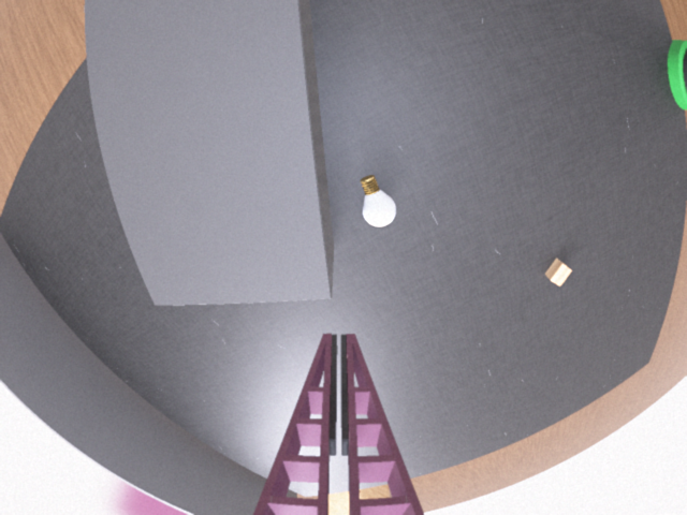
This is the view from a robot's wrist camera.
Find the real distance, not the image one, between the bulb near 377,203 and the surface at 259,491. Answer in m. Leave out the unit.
0.697
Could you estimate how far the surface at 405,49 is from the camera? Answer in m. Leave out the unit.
0.181
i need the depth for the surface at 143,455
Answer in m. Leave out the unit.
0.358
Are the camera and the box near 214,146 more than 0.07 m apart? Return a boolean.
True
